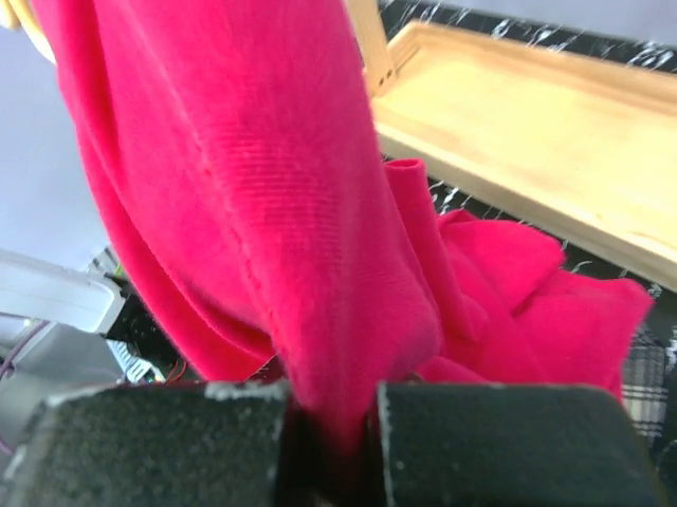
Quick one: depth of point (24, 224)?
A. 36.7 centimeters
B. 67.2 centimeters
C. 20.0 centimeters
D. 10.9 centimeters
B
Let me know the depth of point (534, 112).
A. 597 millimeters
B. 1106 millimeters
A
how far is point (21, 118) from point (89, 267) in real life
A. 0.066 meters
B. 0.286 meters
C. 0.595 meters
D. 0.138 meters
B
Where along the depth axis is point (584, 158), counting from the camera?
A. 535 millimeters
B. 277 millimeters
A
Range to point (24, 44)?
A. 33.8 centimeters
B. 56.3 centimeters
B
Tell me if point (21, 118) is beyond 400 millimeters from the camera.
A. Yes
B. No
A
